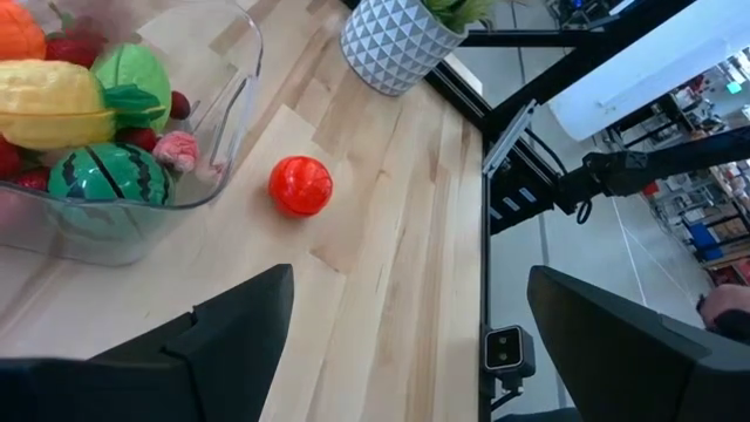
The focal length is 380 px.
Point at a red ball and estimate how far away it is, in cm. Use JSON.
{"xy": [300, 182], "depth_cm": 32.1}
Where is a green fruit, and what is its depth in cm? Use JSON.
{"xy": [129, 66], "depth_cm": 24.9}
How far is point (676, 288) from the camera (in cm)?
417.7
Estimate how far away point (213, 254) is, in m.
0.28
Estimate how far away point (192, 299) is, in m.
0.26
